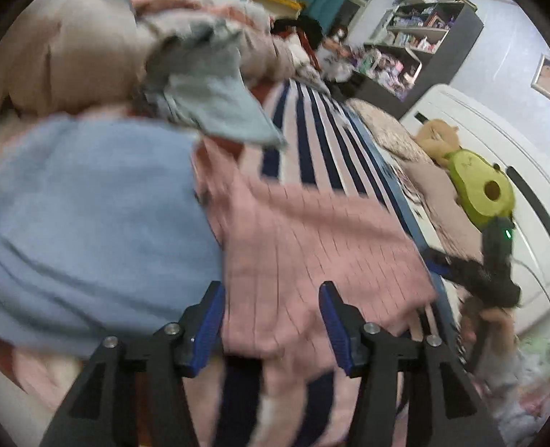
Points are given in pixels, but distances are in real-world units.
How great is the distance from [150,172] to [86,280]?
3.55 inches

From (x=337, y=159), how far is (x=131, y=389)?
55.5 centimetres

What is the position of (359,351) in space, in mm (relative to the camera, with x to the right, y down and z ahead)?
(30, 45, 65)

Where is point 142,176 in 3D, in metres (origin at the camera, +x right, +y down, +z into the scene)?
(-0.097, -0.035, 0.140)

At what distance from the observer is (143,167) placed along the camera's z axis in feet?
0.473

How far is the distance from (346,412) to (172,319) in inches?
7.11

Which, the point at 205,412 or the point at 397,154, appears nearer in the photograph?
the point at 205,412

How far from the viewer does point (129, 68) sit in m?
0.235

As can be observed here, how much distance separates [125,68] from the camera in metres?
0.231

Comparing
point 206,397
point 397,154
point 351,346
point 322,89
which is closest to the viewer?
point 351,346

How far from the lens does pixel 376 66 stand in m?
1.636

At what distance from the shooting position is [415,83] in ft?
3.667

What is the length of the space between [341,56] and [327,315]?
9.969 feet

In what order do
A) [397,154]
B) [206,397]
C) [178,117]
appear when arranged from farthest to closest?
[397,154] > [178,117] > [206,397]

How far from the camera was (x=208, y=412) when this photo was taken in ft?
0.351

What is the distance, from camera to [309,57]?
1538 millimetres

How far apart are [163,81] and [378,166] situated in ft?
2.115

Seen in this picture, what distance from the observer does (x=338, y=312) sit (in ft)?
0.281

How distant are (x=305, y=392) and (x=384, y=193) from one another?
506 millimetres

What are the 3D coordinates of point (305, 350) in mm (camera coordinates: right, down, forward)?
(23, 96, 146)

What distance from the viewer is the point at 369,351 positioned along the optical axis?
0.213ft

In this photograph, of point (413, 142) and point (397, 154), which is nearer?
point (397, 154)

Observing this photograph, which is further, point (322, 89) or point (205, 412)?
point (322, 89)
